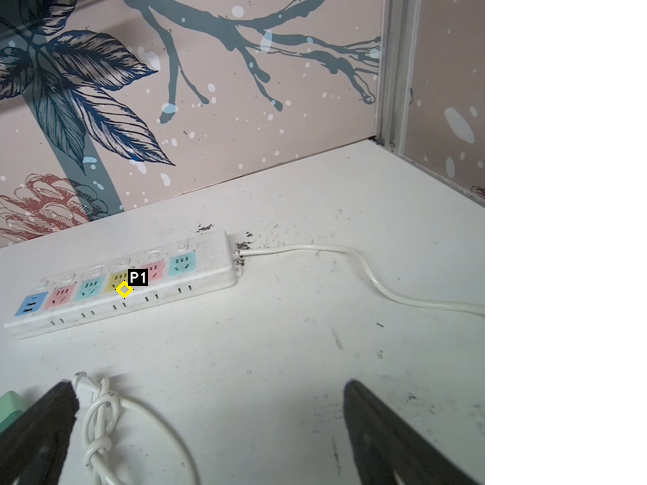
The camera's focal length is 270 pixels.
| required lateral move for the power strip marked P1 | left |
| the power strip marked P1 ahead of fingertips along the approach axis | 21.0 centimetres |
